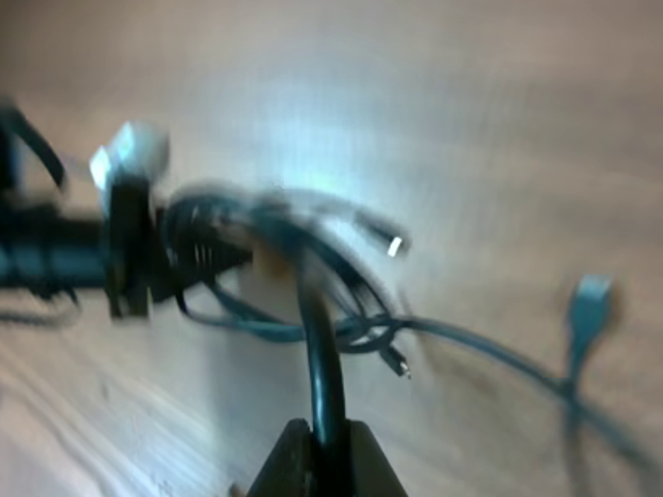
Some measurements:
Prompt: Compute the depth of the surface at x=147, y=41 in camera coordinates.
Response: Approximately 0.586 m

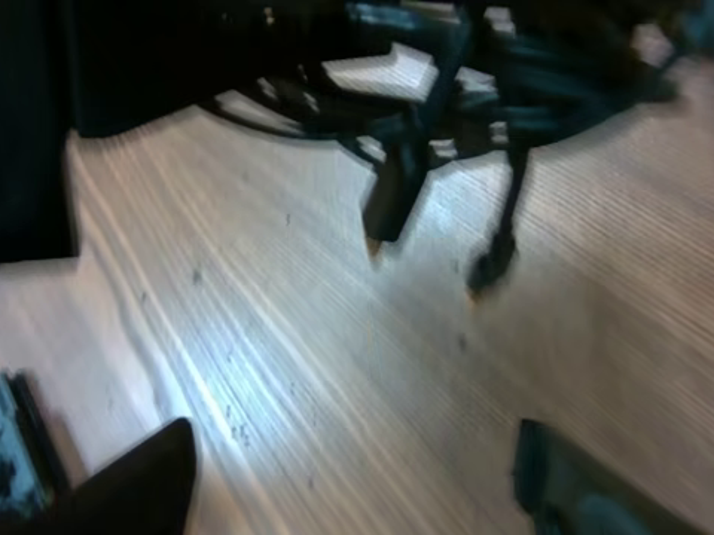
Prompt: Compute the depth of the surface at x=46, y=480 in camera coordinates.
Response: Approximately 0.356 m

